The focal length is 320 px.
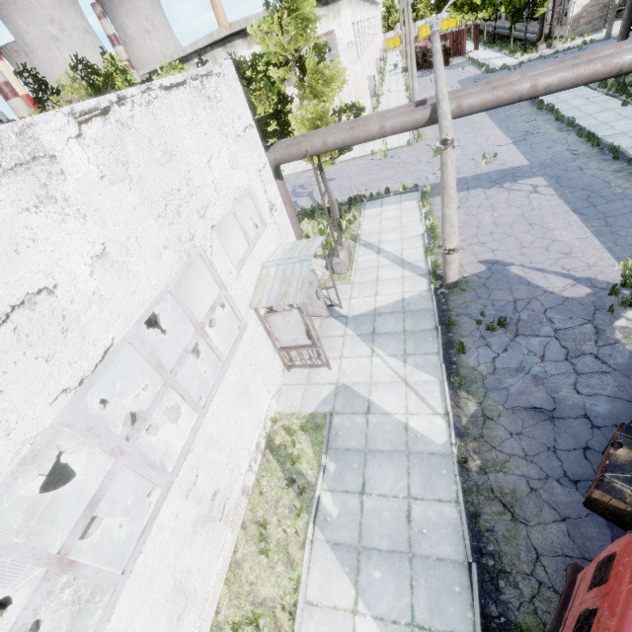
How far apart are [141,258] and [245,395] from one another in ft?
13.7

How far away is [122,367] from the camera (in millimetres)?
13109

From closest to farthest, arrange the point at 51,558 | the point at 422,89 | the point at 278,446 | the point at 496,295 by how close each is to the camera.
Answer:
the point at 51,558, the point at 278,446, the point at 496,295, the point at 422,89

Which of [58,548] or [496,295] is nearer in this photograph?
[58,548]

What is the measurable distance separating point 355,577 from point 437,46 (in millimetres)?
13625

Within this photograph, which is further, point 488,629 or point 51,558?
point 488,629

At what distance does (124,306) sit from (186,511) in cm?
388

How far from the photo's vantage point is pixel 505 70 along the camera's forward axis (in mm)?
33031

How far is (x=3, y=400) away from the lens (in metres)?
3.46

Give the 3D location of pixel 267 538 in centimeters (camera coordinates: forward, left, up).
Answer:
(701, 108, -494)

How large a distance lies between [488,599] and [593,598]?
10.8 ft

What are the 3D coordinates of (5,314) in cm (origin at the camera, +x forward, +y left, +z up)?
(355, 349, 2)

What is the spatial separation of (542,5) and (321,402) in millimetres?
48272

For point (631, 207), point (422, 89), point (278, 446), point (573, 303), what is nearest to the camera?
point (278, 446)

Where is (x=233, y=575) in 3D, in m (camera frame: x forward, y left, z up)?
(6.68, 1.74, -5.48)

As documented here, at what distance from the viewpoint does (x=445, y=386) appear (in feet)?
27.3

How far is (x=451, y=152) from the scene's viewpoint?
29.0ft

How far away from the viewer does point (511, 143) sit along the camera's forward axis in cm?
1895

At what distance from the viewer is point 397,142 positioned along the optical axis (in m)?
25.3

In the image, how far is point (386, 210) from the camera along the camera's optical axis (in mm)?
17078

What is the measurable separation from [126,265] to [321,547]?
665 centimetres

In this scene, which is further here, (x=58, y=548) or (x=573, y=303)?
(x=573, y=303)

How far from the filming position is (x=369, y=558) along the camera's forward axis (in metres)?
6.24
